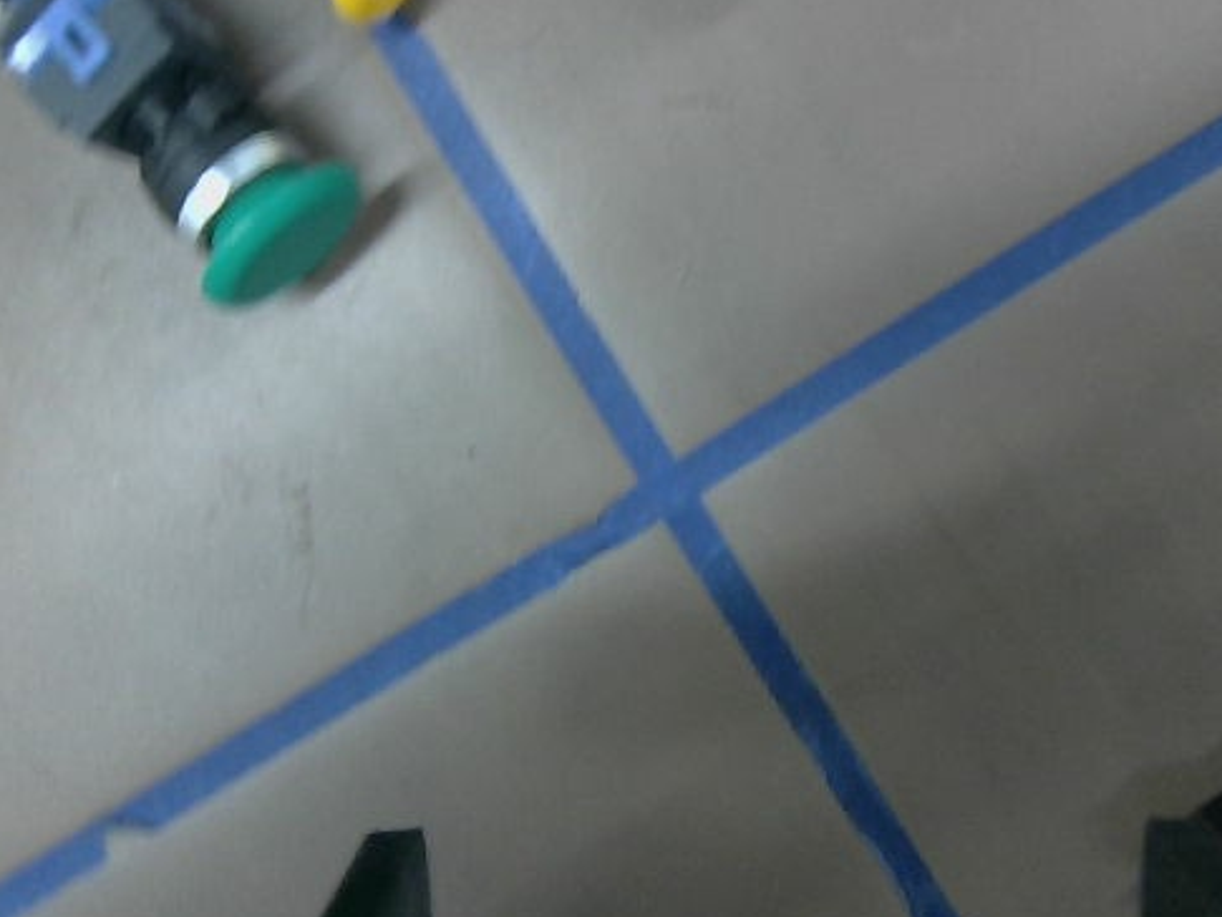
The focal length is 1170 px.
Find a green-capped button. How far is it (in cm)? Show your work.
Location: (288, 220)
Opposite edges: (208, 265), (359, 189)
Span in pixels = √((359 − 208)² + (265 − 189)²) = 169 px
Real span ≈ 3.4 cm
Distance = focal length × real span / span in pixels = 1170 × 3.4 / 169 = 23.5 cm
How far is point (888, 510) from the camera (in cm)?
27.5
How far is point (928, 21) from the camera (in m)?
0.261
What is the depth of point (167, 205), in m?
0.229
